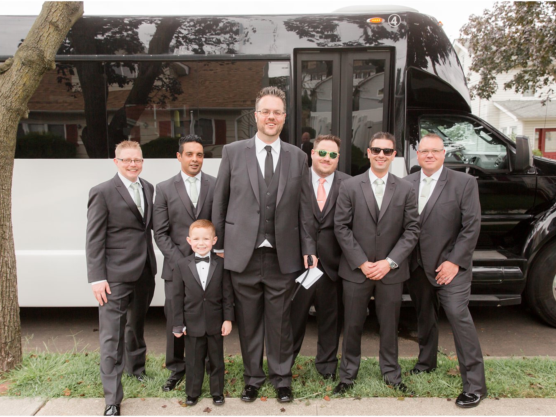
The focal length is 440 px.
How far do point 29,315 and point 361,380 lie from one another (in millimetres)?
4316

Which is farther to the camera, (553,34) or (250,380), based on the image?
(553,34)

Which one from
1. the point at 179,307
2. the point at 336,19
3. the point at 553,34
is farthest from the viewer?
the point at 553,34

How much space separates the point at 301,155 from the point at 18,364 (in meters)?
3.00

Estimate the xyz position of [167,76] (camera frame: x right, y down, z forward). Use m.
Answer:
(-1.11, -1.33, 4.40)

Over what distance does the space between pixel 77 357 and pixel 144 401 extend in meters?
1.04

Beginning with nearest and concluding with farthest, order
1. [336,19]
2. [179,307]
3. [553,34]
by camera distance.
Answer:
[179,307] → [336,19] → [553,34]

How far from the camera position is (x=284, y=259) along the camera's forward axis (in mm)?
3190

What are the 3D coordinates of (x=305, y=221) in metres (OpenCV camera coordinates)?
(0.20, 0.09, 3.25)

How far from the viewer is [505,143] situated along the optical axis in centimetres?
476

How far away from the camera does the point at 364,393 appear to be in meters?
3.35

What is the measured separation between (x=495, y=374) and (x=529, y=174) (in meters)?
2.28

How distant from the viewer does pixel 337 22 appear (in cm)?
439

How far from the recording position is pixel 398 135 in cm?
442

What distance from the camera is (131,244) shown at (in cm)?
332

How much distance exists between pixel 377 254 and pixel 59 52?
12.1 ft

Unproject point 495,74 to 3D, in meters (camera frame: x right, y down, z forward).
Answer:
(6.30, -3.89, 12.72)

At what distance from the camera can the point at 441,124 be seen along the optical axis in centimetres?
467

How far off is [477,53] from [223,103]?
34.8 feet

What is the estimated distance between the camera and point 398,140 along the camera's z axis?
4437 millimetres

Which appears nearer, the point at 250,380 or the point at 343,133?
the point at 250,380

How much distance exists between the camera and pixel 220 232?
3.23 m
